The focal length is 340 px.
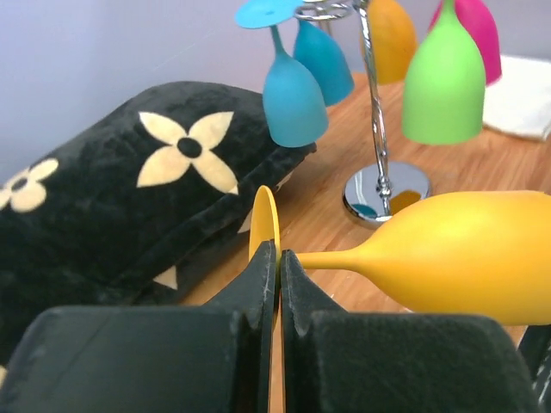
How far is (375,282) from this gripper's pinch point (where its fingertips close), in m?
0.06

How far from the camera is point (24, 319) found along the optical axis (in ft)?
1.23

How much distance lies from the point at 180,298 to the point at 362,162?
41.2cm

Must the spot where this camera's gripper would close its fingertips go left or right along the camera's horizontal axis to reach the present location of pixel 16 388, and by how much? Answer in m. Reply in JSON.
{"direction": "left", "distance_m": 0.022}

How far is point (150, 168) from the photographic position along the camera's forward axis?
1.464 feet

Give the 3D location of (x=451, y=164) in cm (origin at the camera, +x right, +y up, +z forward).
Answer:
(29.6, 7.8, 57.9)

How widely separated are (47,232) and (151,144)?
166 mm

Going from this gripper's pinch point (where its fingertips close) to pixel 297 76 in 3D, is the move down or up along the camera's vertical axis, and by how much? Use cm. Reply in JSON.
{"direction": "up", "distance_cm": 17.8}

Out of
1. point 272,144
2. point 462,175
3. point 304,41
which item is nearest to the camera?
point 304,41

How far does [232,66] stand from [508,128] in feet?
1.99

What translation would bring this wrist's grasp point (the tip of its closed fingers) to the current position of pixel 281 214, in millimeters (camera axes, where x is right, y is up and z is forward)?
(3, 9, 471)

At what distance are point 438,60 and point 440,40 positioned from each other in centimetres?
1.8

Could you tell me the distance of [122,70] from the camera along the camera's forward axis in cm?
65.4

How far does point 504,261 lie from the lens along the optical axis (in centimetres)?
16.0

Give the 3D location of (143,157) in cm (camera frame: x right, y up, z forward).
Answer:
(-18.5, 7.1, 45.0)

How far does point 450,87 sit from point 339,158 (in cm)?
36.9

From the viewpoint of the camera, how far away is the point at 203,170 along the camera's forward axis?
0.47m

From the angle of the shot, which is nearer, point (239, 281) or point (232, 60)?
point (239, 281)

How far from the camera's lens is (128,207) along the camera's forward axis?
433 mm

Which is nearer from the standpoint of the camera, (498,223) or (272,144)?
(498,223)

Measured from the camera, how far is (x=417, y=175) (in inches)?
21.87

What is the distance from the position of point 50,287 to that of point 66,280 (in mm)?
18

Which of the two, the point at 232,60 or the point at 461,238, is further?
the point at 232,60

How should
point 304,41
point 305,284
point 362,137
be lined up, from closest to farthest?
point 305,284
point 304,41
point 362,137

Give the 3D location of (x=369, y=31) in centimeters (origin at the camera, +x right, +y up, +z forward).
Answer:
(9.8, 19.6, 36.7)

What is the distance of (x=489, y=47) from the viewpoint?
377 millimetres

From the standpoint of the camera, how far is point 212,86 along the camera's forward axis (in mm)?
537
